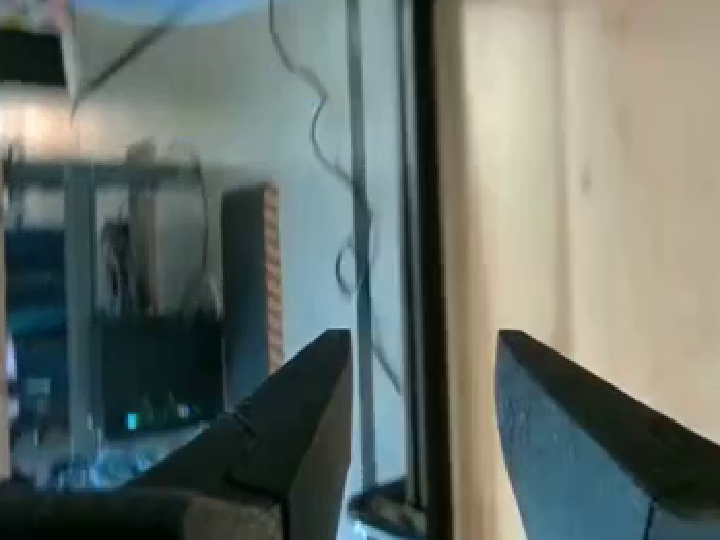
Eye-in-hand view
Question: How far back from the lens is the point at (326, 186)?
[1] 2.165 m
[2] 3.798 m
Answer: [1] 2.165 m

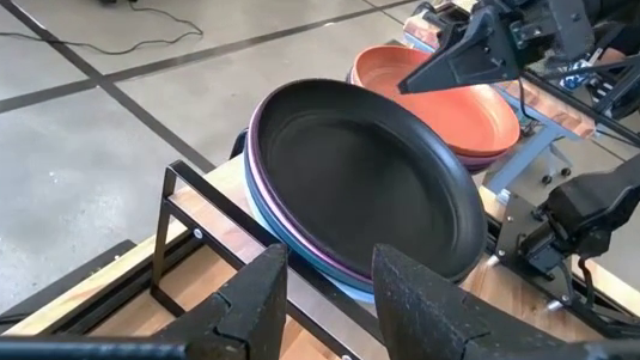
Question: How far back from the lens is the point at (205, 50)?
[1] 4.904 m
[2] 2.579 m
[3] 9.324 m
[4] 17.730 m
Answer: [2] 2.579 m

